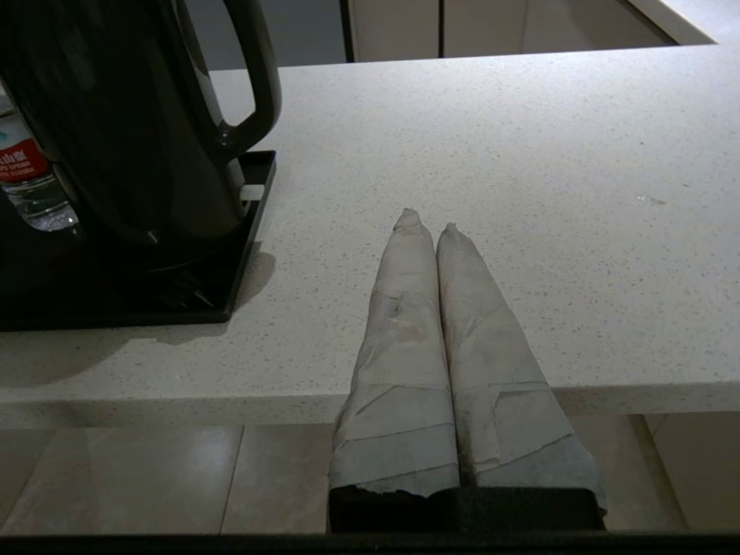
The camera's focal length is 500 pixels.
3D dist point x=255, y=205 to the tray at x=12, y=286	216 mm
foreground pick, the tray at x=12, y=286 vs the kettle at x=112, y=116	the kettle
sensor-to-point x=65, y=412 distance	350 mm
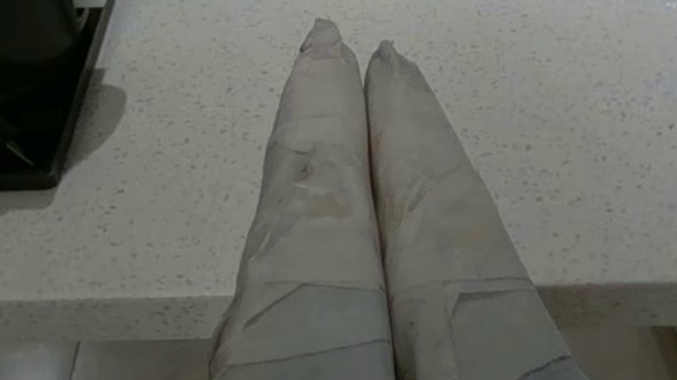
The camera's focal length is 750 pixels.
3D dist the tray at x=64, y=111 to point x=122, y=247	96 mm
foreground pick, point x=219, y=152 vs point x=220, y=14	point x=219, y=152
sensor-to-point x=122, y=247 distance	346 mm
